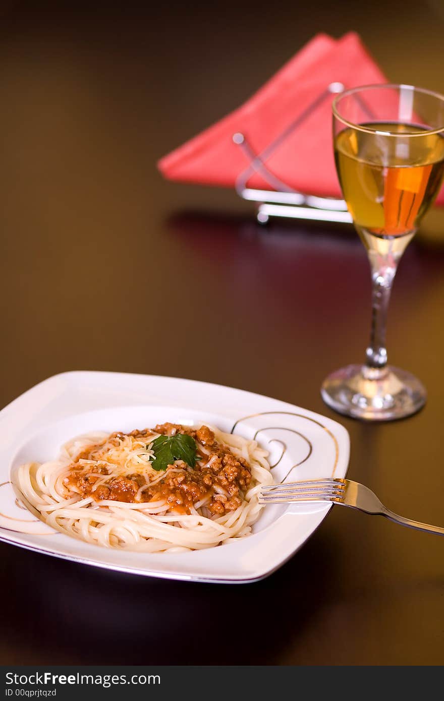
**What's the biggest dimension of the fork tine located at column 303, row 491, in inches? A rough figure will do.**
~2 inches

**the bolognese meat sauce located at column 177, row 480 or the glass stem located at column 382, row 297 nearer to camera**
the bolognese meat sauce

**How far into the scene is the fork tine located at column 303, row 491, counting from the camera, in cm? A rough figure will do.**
~71 centimeters

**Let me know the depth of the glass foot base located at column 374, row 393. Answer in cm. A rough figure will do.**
~88 centimeters

